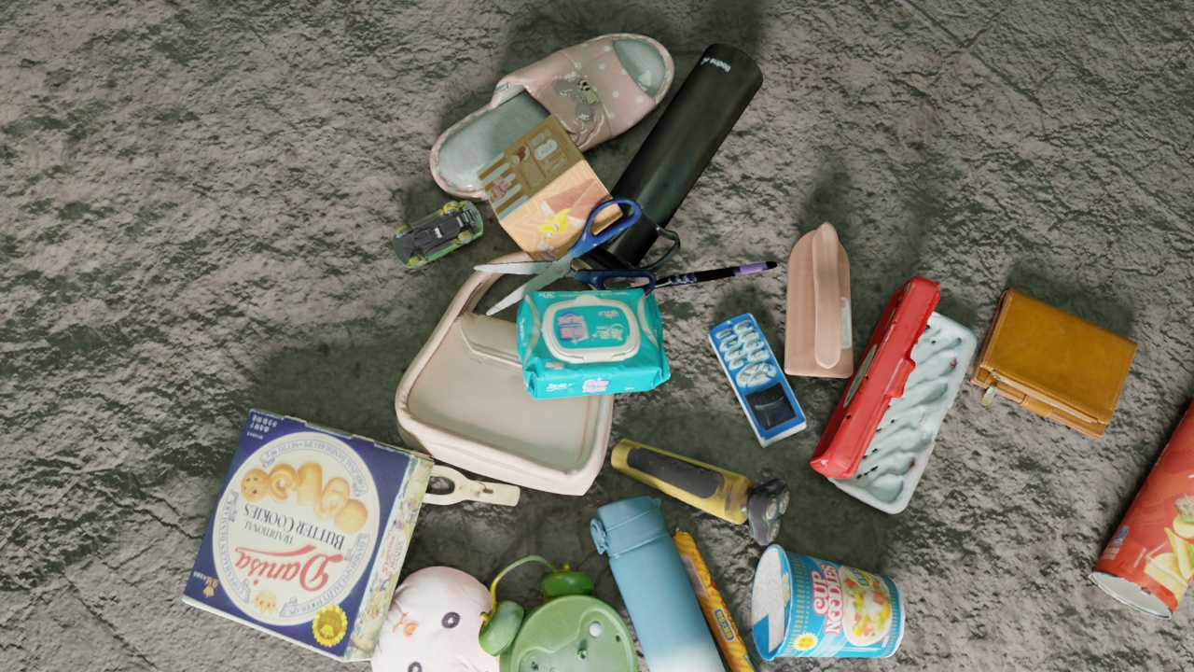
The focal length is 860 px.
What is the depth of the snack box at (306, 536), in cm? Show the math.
Opposite edges: (345, 432), (273, 635)
Physical size across the view ≈ 19.1 cm
Size in pixels = √((345 − 273)² + (635 − 432)²) = 215 px
Depth = focal length × physical size ÷ size in pixels = 860 × 19.1 ÷ 215 = 76.4 cm
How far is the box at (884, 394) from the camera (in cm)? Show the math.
Opposite edges: (938, 285), (841, 490)
Physical size across the view ≈ 20.8 cm
Size in pixels = √((938 − 841)² + (490 − 285)²) = 227 px
Depth = focal length × physical size ÷ size in pixels = 860 × 20.8 ÷ 227 = 78.8 cm
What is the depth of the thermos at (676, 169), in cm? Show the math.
Opposite edges: (742, 51), (601, 263)
Physical size across the view ≈ 25.1 cm
Size in pixels = √((742 − 601)² + (263 − 51)²) = 255 px
Depth = focal length × physical size ÷ size in pixels = 860 × 25.1 ÷ 255 = 84.7 cm
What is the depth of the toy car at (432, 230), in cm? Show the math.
Opposite edges: (396, 254), (479, 212)
Physical size across the view ≈ 9.3 cm
Size in pixels = √((479 − 396)² + (254 − 212)²) = 93 px
Depth = focal length × physical size ÷ size in pixels = 860 × 9.3 ÷ 93 = 86.0 cm
